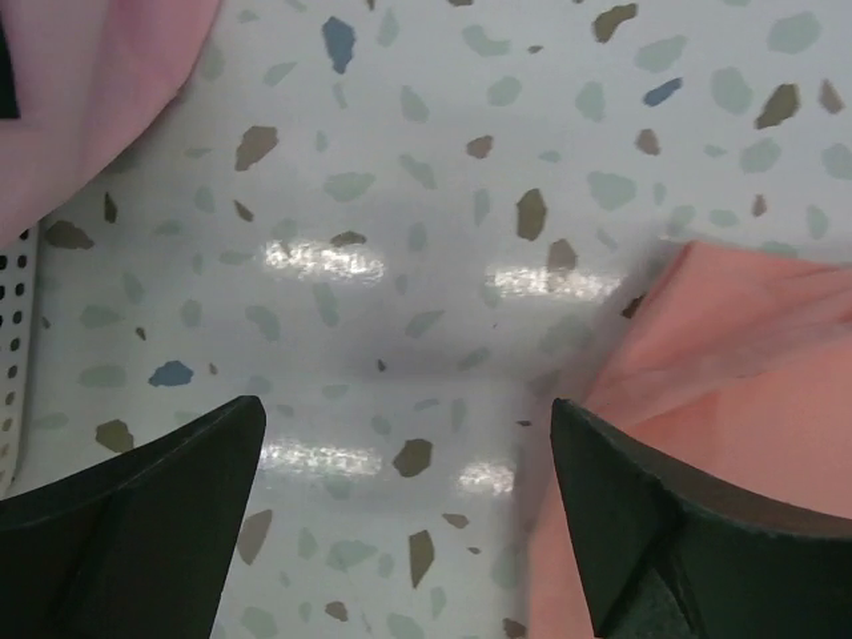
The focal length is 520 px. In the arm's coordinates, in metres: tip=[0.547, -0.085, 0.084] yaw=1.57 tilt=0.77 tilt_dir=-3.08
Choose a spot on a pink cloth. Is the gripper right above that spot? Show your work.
Pink cloth: at (101, 65)
Going straight down, the gripper lands at: (422, 370)
Offset right in the image: about -0.100 m
Offset up in the image: about 0.106 m
Image right, in the arm's axes = (cos(yaw), sin(yaw)) = (cos(1.57), sin(1.57)) = (0.001, 1.000)
Image up, in the arm's axes = (-sin(yaw), cos(yaw)) = (-1.000, 0.001)
Move = offset right * image right + offset up * image up = -0.100 * (0.001, 1.000) + 0.106 * (-1.000, 0.001) = (-0.106, -0.100) m
Target = tip + move = (0.547, -0.085) + (-0.106, -0.100) = (0.441, -0.185) m
Length of the move = sqrt((-0.106)^2 + (-0.100)^2) = 0.146 m
Lined up (within 0.02 m)? 0.146 >= 0.02, so no
